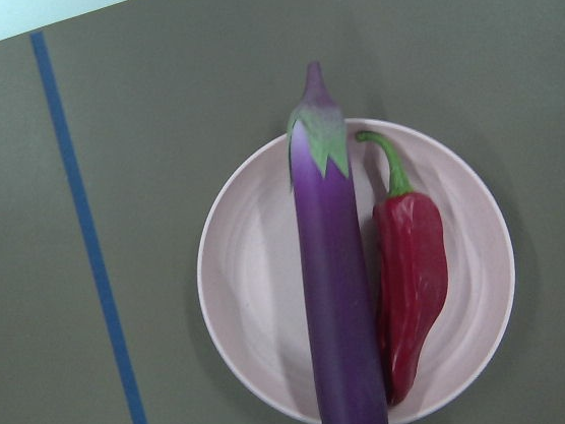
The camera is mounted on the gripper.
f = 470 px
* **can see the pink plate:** yes
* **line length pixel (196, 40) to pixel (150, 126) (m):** 0.071
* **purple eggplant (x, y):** (335, 300)
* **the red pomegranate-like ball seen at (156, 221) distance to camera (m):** no red pomegranate-like ball in this image
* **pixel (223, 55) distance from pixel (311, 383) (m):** 0.239
